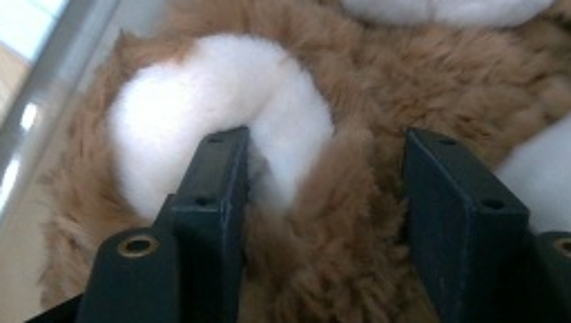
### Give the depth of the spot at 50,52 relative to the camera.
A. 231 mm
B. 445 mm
A

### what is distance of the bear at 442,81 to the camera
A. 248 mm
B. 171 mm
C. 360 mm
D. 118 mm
D

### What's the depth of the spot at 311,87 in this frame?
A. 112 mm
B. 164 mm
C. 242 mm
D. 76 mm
A

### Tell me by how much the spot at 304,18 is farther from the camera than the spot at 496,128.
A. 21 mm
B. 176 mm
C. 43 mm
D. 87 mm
A

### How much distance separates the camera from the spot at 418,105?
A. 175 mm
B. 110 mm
B

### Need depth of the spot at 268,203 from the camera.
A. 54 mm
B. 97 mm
B

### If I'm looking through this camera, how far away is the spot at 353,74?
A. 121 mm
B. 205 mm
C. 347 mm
A

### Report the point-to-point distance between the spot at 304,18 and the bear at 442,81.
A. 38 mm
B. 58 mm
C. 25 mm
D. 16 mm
A

